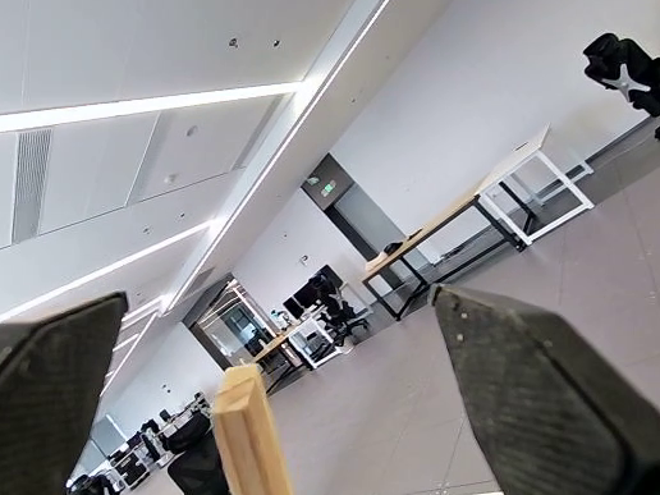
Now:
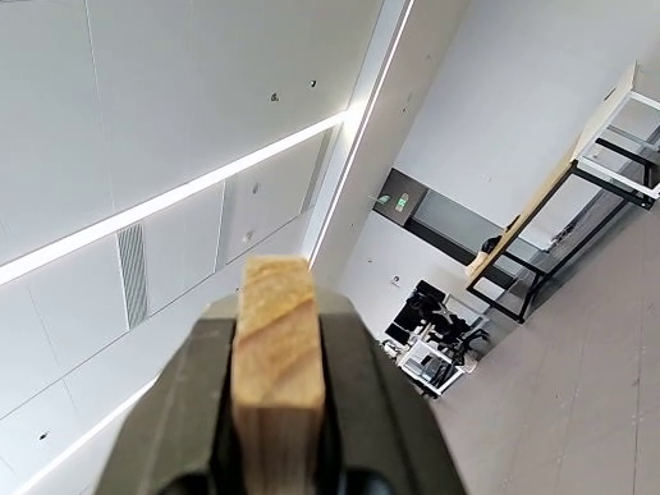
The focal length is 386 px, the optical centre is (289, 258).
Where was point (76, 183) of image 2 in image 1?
out of view
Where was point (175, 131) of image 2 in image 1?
[117, 41]
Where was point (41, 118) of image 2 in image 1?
out of view
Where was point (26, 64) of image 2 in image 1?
out of view
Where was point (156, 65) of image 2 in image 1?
out of view
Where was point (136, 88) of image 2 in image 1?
out of view
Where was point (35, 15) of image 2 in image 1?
out of view
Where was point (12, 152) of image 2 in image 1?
out of view
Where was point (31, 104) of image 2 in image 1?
out of view
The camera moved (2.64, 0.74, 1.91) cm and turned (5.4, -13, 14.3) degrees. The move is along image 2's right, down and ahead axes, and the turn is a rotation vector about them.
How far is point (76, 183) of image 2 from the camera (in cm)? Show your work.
Match in image 1: out of view, so can't triangulate
Depth by eye ~ 177.0 cm
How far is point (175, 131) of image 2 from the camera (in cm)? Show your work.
Match in image 1: (117, 41)
Lens distortion: small
Corrected for the turn = (117, 41) rotated by (-5.4, 13, -14.3) degrees = (181, 134)
Parallax in x = 181 - 175 = 6 px, too small to triangulate
Depth by eye ~ 202.4 cm
